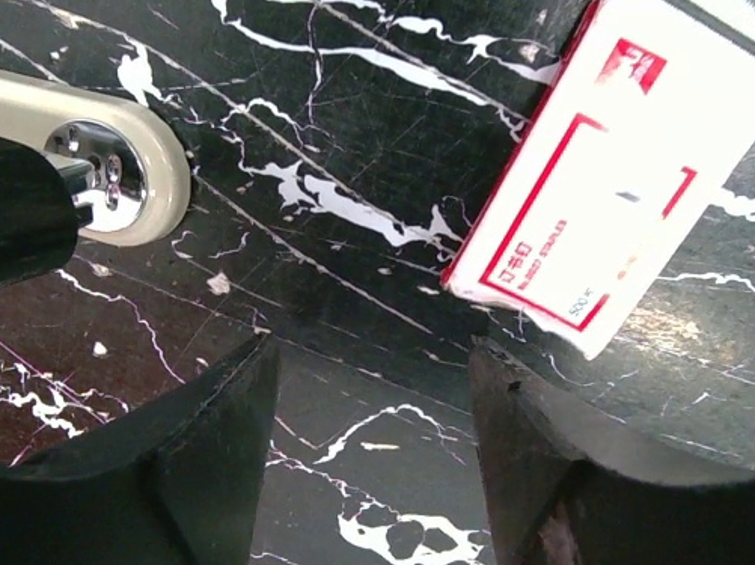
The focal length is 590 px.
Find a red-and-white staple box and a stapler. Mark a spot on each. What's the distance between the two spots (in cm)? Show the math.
Red-and-white staple box: at (603, 193), depth ≈ 12.1 cm
Stapler: at (136, 133), depth ≈ 14.1 cm
Gap in the image plane ≈ 10.6 cm
Depth gap = 14.1 - 12.1 = 2.0 cm
Distance = √(gap in the image plane² + depth gap²) = √(10.6² + 2.0²) = 10.8 cm
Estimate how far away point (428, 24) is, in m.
0.126
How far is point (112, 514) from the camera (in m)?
0.059
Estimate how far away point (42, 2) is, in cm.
14.0
